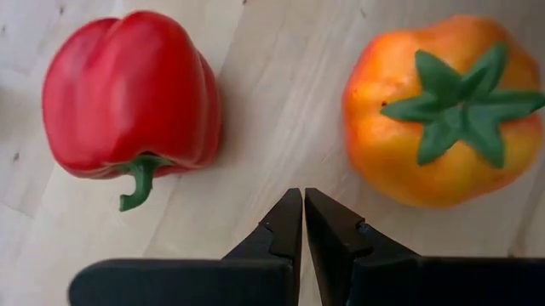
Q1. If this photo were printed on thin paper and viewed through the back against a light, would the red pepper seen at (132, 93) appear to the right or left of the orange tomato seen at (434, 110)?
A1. right

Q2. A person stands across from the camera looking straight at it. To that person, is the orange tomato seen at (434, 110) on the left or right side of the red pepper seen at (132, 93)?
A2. left

